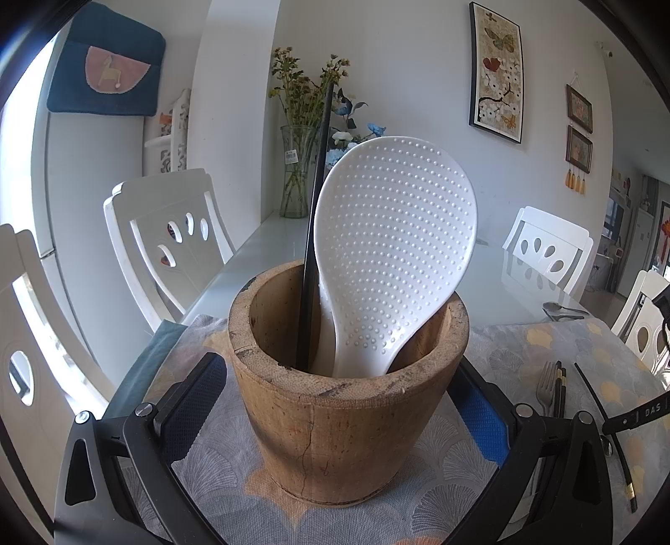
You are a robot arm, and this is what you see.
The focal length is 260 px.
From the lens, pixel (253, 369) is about 64 millimeters away.
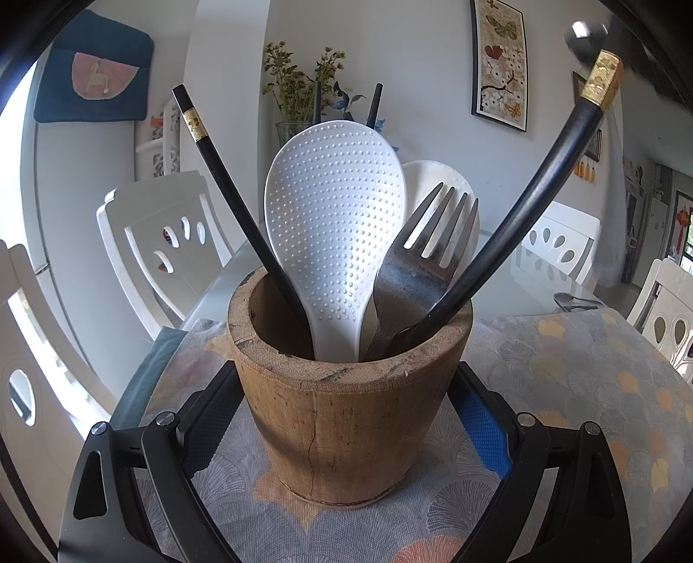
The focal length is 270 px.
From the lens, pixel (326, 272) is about 111 millimeters away.
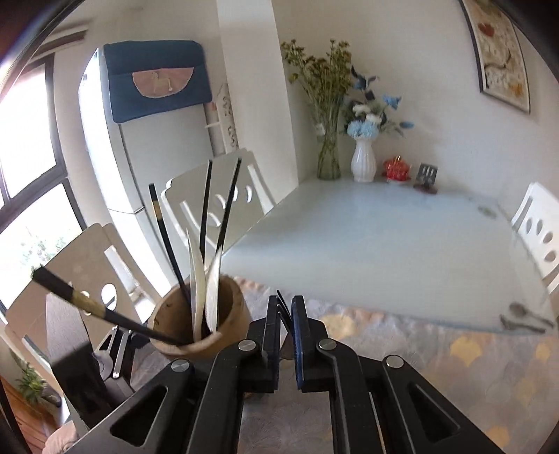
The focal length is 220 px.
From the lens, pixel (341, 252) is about 405 millimeters away.
